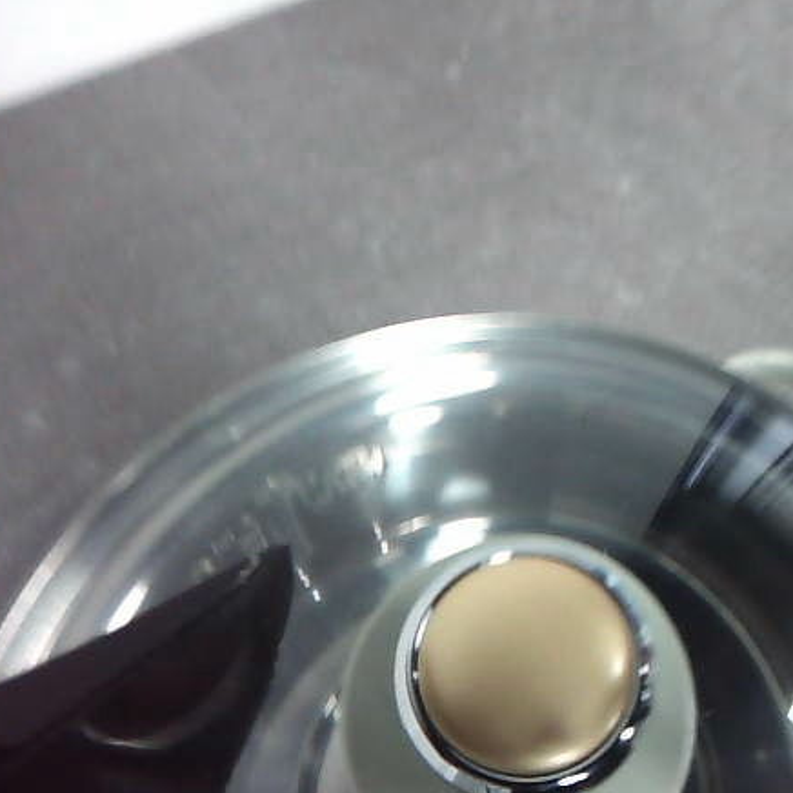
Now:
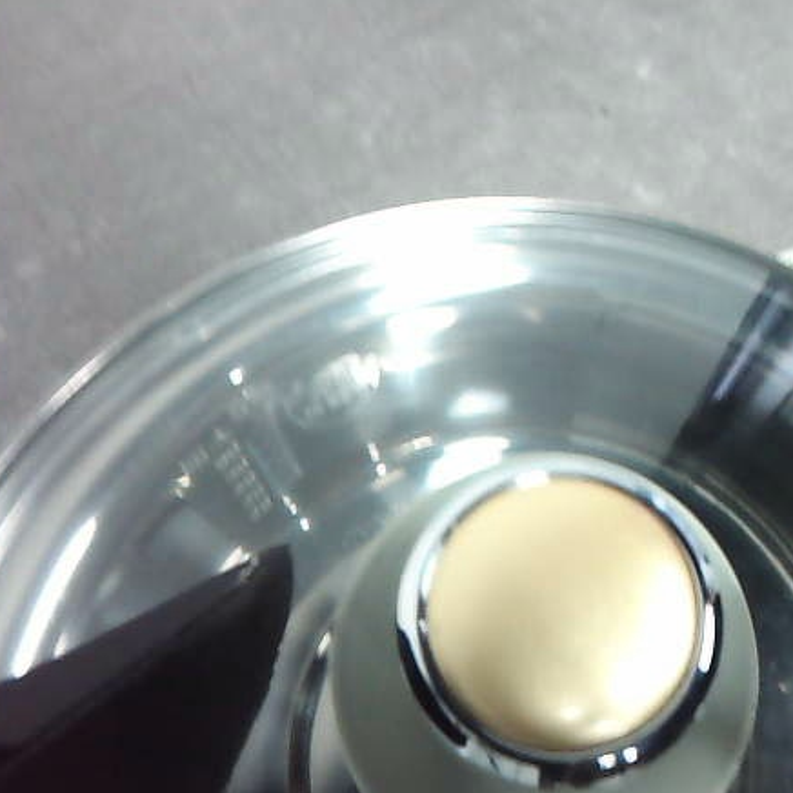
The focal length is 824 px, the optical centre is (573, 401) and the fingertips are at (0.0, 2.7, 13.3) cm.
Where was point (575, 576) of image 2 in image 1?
[536, 637]
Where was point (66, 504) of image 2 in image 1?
[117, 580]
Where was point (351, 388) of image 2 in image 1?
[359, 476]
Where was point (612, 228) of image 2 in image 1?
[584, 341]
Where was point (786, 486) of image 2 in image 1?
[752, 568]
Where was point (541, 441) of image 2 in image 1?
[522, 522]
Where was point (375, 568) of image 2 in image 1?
[377, 632]
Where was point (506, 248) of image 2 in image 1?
[492, 357]
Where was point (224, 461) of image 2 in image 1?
[248, 541]
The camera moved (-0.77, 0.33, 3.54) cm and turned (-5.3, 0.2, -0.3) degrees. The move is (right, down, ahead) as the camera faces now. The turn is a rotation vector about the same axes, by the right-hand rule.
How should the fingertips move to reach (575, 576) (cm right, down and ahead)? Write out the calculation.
Match in image 1: (536, 637)
Lens distortion: small
Without the rotation = (536, 637) rotated by (5.3, -0.2, 0.3) degrees = (533, 556)
Disparity in x = 533 − 575 = -42 px
Pixels from centre = 533 − 573 = -40 px
Depth = (focal length × move right − pixels from centre × move ahead) ÷ disparity = (824 × (-0.77) − (-40) × 3.54) ÷ (-42) = (-634.48 − (-141.6)) ÷ (-42) = -492.88 ÷ (-42) = 11.7 cm
Right of the camera = (x − centre x) × depth ÷ focal length = (575 − 573) × 11.7 ÷ 824 = 0.0 cm
Down from the camera = (y − centre y) × depth ÷ focal length = (576 − 401) × 11.7 ÷ 824 = 2.5 cm
From the fingertips = (right, down, depth) − fingertips = (0.0, 2.5, 11.7) − (0.0, 2.7, 13.3) = (0.0, -0.2, -1.6) cm
Between the fingers? yes
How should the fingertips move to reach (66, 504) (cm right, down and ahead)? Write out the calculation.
Match in image 1: (117, 580)
Lens distortion: small
Without the rotation = (117, 580) rotated by (5.3, -0.2, 0.3) degrees = (120, 499)
Disparity in x = 120 − 66 = 54 px
Pixels from centre = 120 − 573 = -453 px
Depth = (focal length × move right − pixels from centre × move ahead) ÷ disparity = (824 × (-0.77) − (-453) × 3.54) ÷ 54 = (-634.48 − (-1603.62)) ÷ 54 = 969.14 ÷ 54 = 17.9 cm
Right of the camera = (x − centre x) × depth ÷ focal length = (66 − 573) × 17.9 ÷ 824 = -11.0 cm
Down from the camera = (y − centre y) × depth ÷ focal length = (504 − 401) × 17.9 ÷ 824 = 2.2 cm
From the fingertips = (right, down, depth) − fingertips = (-11.0, 2.2, 17.9) − (0.0, 2.7, 13.3) = (-11.0, -0.5, 4.6) cm
Between the fingers? no
